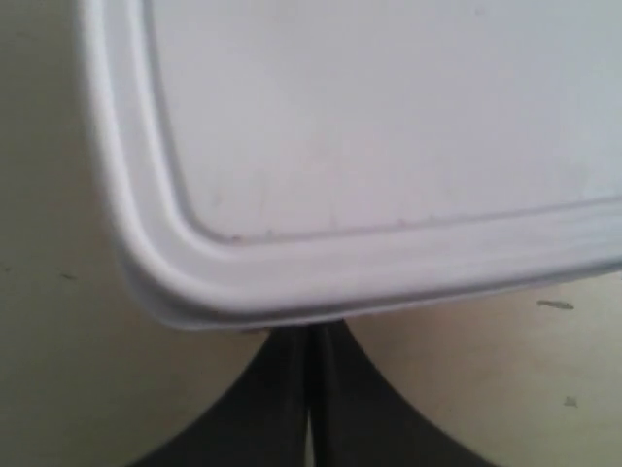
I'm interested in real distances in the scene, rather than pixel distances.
pixel <400, 416> to pixel <590, 447> straight line: 13.3 centimetres.
distance camera to pixel <27, 168>: 15.7 centimetres.
pixel <107, 257> camera range: 15.4 centimetres.
distance between pixel <79, 122> and pixel <107, 257>: 4.7 centimetres.
pixel <79, 122> depth value: 16.3 centimetres.
